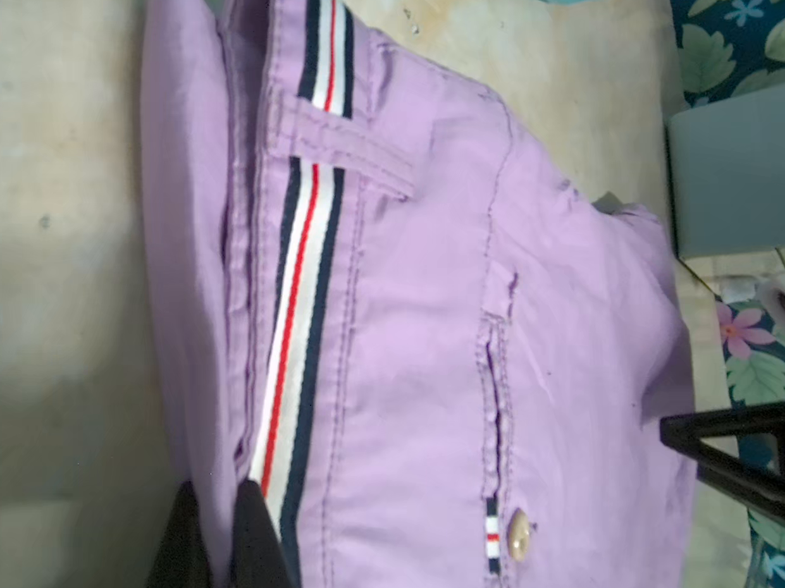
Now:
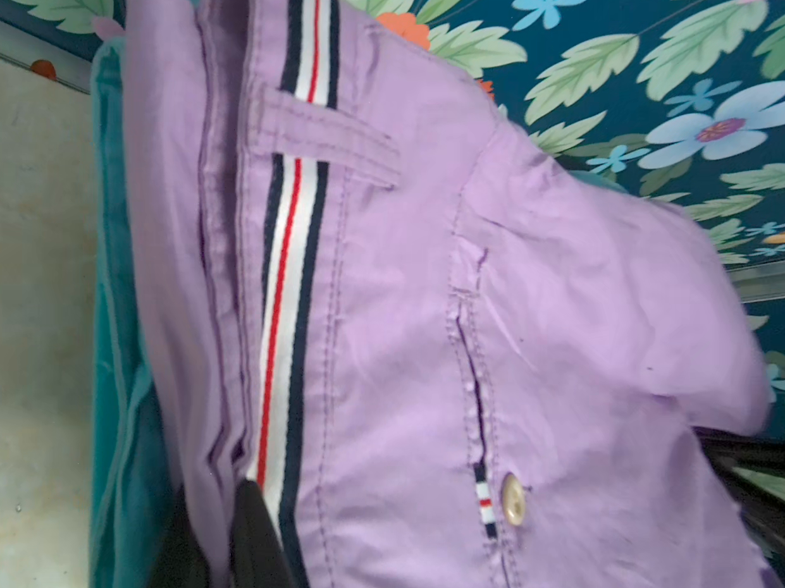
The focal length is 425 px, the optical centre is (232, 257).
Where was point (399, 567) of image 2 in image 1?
moved
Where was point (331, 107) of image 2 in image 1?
moved
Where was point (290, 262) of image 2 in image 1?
moved
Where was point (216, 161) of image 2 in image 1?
moved
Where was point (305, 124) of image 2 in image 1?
moved
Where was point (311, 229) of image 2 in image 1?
moved
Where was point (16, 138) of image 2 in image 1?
out of view
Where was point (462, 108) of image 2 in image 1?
moved
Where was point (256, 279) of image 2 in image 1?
moved
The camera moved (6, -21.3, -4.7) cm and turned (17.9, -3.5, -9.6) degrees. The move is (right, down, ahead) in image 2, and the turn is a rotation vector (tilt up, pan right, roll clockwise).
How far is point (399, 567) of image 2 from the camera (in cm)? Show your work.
Match in image 1: it moved, so can't triangulate
Estimated depth: about 12.1 cm
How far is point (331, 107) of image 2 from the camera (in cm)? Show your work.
Match in image 1: it moved, so can't triangulate
Estimated depth: about 11.4 cm
